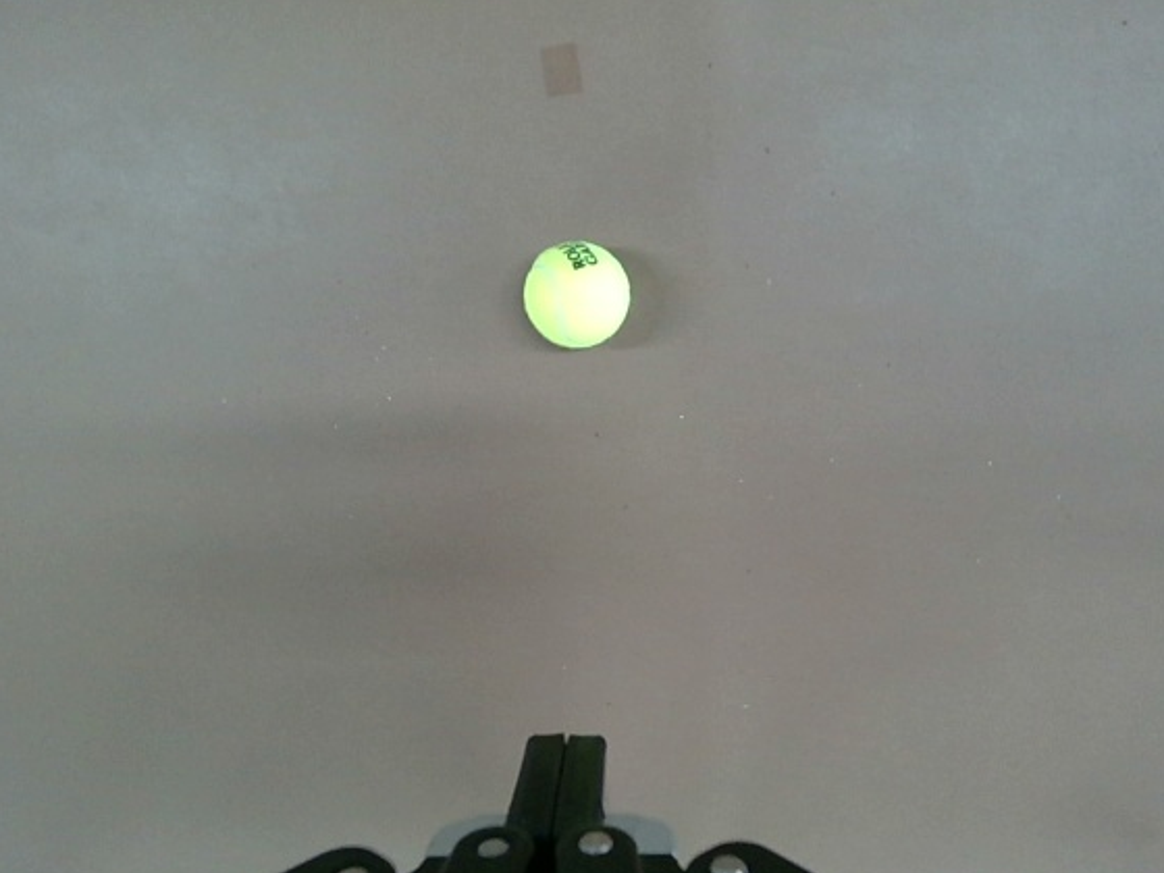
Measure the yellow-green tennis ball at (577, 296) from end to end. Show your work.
True size ≈ 6.5 cm
Endpoints: (577, 242), (577, 348)
Apparent size = 348 − 242 = 106 px
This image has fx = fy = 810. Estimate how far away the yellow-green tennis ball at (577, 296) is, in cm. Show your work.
Depth = focal length × true size ÷ apparent size = 810 × 6.5 ÷ 106 = 49.7 cm
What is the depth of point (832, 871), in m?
0.666
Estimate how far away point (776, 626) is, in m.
0.611
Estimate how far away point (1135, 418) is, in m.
0.547
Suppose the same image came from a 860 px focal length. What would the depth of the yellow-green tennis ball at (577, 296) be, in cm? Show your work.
Depth = focal length × true size ÷ apparent size = 860 × 6.5 ÷ 106 = 52.7 cm
